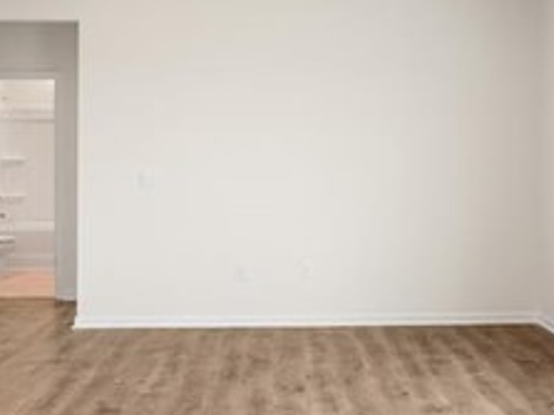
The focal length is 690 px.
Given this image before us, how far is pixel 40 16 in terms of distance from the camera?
210 inches

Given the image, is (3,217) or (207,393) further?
(3,217)

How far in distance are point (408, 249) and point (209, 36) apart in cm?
225

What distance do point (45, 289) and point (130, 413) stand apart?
3.84 m

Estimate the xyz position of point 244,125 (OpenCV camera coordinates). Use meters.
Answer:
(-0.24, -0.64, 5.34)

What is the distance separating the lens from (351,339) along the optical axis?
4995 millimetres

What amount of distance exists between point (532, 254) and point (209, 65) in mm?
2901

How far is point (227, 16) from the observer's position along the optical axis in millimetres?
5274

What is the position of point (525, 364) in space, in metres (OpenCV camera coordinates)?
(1.55, 0.96, 4.28)

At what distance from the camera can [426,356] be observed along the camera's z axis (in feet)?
14.8

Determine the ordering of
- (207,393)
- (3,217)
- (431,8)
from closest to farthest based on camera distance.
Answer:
1. (207,393)
2. (431,8)
3. (3,217)

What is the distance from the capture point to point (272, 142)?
5343 mm

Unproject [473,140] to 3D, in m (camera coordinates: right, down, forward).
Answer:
(1.53, -0.53, 5.30)

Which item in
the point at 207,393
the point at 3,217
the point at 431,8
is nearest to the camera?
the point at 207,393

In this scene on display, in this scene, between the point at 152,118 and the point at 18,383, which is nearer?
the point at 18,383

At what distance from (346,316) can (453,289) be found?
2.81 ft

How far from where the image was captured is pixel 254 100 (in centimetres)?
533

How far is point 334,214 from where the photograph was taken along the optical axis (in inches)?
211

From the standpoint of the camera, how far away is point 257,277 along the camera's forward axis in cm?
541

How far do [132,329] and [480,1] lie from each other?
366 cm

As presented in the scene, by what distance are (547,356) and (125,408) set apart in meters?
2.63

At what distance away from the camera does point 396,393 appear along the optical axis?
3.80 metres

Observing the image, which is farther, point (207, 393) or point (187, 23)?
point (187, 23)
